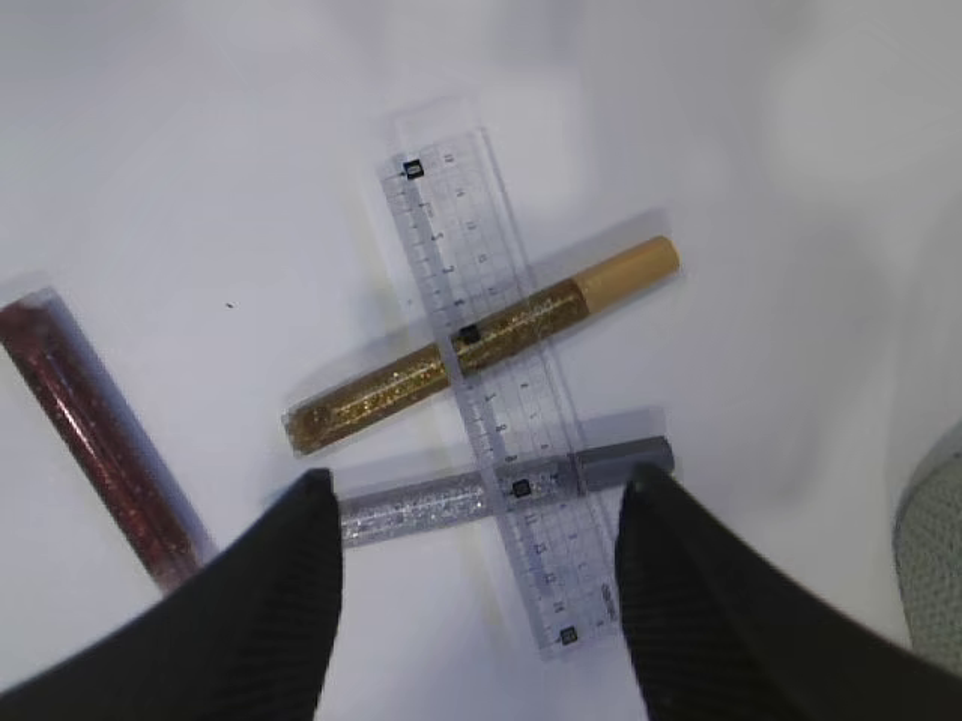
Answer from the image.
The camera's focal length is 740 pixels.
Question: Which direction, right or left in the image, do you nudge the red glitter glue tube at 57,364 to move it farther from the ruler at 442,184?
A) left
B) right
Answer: A

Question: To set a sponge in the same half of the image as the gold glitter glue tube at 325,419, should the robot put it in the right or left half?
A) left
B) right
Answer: A

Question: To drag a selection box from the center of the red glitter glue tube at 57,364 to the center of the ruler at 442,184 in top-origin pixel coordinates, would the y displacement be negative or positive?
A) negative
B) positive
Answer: A

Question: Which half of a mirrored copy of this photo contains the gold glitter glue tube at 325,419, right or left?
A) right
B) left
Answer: A

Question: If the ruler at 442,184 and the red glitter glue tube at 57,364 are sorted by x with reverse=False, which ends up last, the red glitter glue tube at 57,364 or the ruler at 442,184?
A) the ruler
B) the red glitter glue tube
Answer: A

